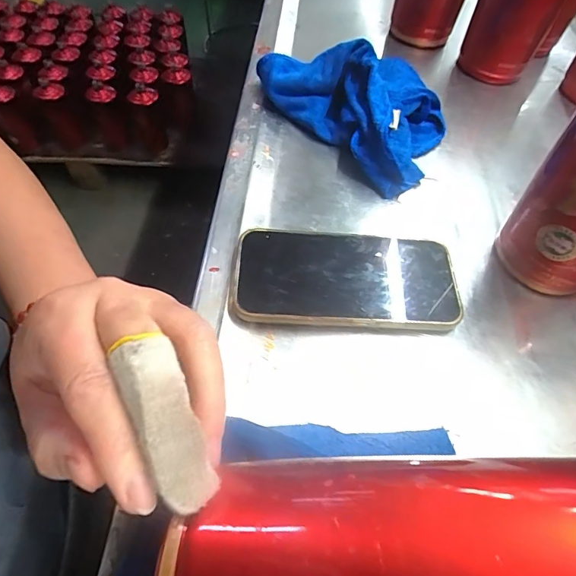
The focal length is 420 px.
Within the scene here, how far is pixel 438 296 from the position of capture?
0.299m

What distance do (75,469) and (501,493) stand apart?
0.473 feet

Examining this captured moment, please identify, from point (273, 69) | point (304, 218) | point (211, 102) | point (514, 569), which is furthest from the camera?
point (211, 102)

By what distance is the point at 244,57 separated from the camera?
166.1 centimetres

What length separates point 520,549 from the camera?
0.131 m

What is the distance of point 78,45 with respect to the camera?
1.213 meters

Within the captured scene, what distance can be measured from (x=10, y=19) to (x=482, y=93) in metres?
1.424

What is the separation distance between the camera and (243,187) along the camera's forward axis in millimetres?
359

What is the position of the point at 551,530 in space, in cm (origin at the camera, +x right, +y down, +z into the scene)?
(8.2, 7.6, 13.1)

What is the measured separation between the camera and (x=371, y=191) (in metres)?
0.368

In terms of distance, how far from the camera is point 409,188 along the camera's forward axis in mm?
369

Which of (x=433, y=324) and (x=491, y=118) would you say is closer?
(x=433, y=324)

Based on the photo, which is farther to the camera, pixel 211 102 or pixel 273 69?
pixel 211 102

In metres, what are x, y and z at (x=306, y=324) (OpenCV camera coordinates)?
(0.013, 0.025, 0.289)

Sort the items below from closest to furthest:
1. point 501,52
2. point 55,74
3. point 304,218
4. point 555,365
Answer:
point 555,365 < point 304,218 < point 501,52 < point 55,74

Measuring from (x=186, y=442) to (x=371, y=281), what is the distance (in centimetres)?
19.4

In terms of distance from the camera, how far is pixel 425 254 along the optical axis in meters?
0.321

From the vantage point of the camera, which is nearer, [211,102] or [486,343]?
[486,343]

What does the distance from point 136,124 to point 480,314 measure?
125.9 centimetres

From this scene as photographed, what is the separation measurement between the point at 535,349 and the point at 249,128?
0.306 meters

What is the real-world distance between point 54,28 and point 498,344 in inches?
59.99

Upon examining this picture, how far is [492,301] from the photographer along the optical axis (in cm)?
31.6

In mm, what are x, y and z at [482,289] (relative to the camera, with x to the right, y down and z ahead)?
(148, 1, 321)
